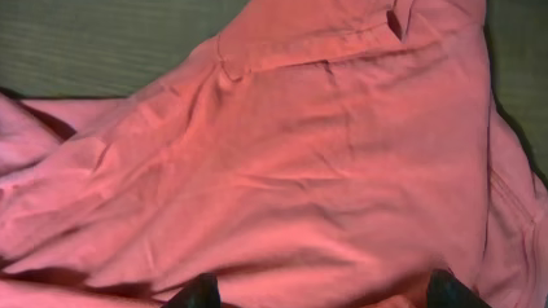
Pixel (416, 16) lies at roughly 28 centimeters from the camera.
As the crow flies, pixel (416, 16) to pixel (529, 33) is 8 centimeters.
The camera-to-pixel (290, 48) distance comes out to 31 centimeters.
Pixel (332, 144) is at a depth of 31 centimeters.
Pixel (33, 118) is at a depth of 39 centimeters.
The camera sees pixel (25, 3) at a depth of 40 centimeters.
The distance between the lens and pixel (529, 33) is 27 centimeters.
